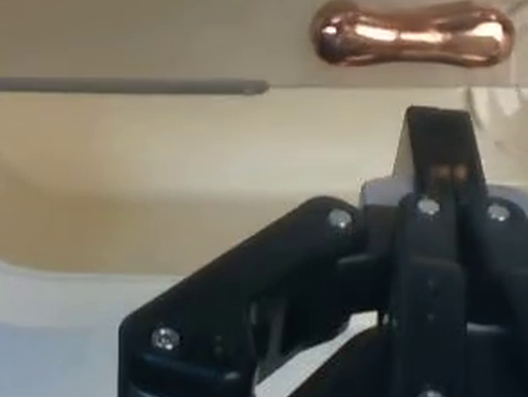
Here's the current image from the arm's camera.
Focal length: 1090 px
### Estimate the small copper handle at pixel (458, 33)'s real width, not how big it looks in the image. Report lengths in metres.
0.011

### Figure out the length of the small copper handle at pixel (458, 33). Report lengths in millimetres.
45

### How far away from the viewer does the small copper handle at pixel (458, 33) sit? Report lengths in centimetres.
24.2

